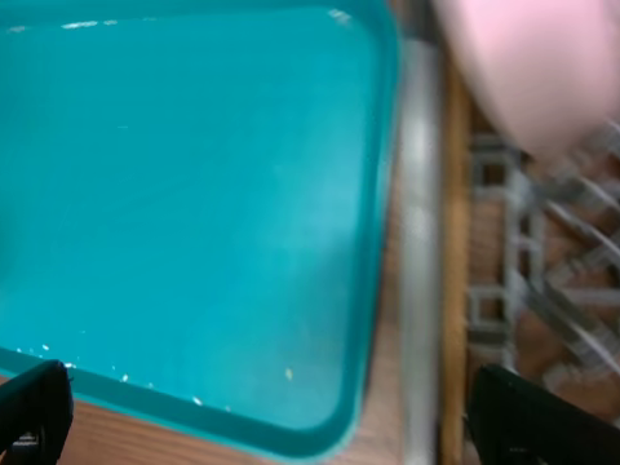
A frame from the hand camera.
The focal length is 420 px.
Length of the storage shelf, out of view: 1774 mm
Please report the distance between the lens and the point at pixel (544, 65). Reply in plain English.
The distance from the camera to the point at pixel (544, 65) is 3.8 inches.
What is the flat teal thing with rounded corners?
A tray
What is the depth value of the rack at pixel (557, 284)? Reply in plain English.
The distance from the camera to the rack at pixel (557, 284) is 9.0 inches.
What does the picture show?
A teal tray with a raised rim lies on a wooden surface next to a blurred grey rack, with a pale pink object above the rack and black gripper tips at the lower edges.
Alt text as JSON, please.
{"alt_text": "An empty teal tray on a wooden surface, beside a blurred rack and a pale pink object"}
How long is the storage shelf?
The storage shelf is 1774 mm long.
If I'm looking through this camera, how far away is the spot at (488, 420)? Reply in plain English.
Measured from the camera, the spot at (488, 420) is 3.6 inches away.
